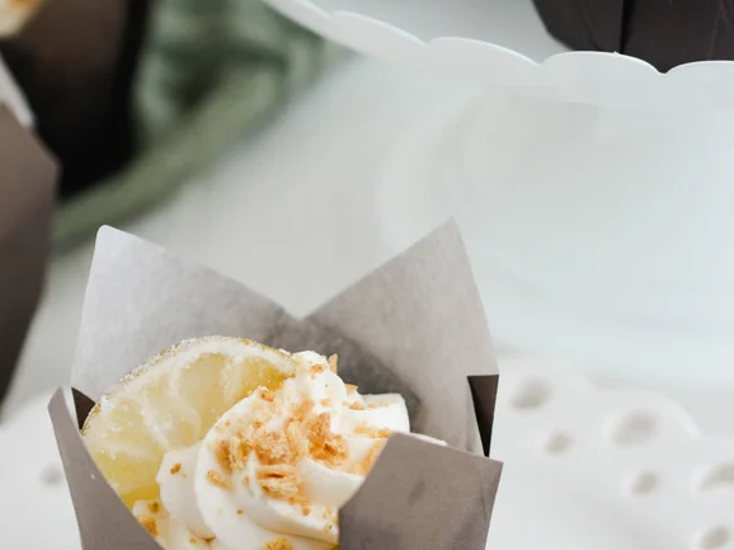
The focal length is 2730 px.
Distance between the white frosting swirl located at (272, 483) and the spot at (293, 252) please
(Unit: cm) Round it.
19
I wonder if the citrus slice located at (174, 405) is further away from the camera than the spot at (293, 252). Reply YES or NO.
NO
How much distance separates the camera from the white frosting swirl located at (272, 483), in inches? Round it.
17
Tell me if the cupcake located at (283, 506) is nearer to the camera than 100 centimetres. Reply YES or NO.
YES
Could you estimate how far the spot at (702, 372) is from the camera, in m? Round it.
0.55
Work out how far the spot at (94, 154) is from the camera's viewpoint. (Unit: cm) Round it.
64
